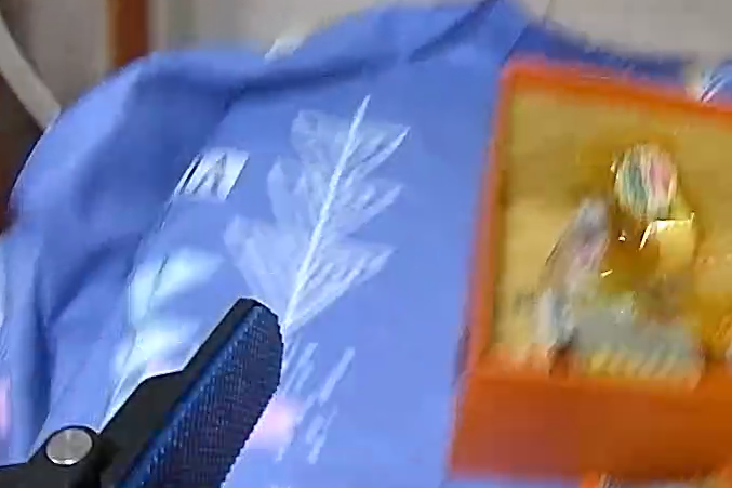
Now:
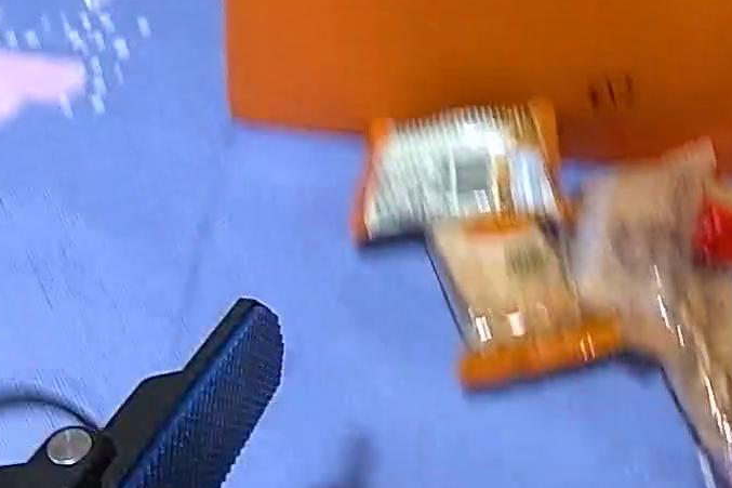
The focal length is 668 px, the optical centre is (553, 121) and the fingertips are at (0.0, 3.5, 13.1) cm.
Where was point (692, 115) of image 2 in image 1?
out of view
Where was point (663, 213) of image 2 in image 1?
out of view
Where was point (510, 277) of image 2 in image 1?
out of view
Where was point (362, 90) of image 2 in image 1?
[574, 464]
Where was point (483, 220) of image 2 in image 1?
out of view
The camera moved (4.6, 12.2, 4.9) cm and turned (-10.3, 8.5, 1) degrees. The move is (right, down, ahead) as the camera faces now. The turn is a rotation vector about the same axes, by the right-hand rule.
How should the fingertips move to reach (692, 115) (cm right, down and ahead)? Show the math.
Match in image 1: out of view, so can't triangulate
Estimated depth ≈ 29.5 cm
Right of the camera = (x - centre x) × depth / focal length = (692 - 553) × 29.5 / 668 = 6.1 cm
Down from the camera = (y - centre y) × depth / focal length = (115 - 121) × 29.5 / 668 = -0.3 cm
From the fingertips = (right, down, depth) - fingertips = (6.1, -0.3, 29.5) - (0.0, 3.5, 13.1) = (6.1, -3.8, 16.4) cm
Between the fingers? no
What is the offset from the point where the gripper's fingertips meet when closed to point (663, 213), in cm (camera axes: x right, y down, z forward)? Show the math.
Match in image 1: out of view, so can't triangulate
Estimated depth ≈ 24.9 cm
Right of the camera = (x - centre x) × depth / focal length = (663 - 553) × 24.9 / 668 = 4.1 cm
Down from the camera = (y - centre y) × depth / focal length = (213 - 121) × 24.9 / 668 = 3.4 cm
From the fingertips = (right, down, depth) - fingertips = (4.1, 3.4, 24.9) - (0.0, 3.5, 13.1) = (4.1, -0.1, 11.8) cm
Between the fingers? no
